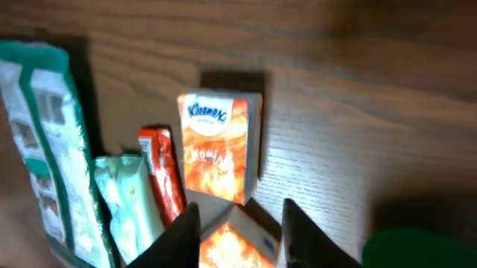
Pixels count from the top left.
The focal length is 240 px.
If this photo were printed on thin paper and viewed through the back against a light, would the mint-green packet at pixel (37,85) appear to the right or left of the orange-and-white tissue pack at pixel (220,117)?
Options: left | right
Answer:
right
If the red snack bar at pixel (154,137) and the mint-green packet at pixel (37,85) traded places in a tray, with the mint-green packet at pixel (37,85) moving to where the red snack bar is, which way in the image would the mint-green packet at pixel (37,85) move, left or right?
Options: left | right
Answer:
right
Which way should the wrist camera pan, right or left, to push the red snack bar out of the image soonest?
Options: right | left
Answer:
right
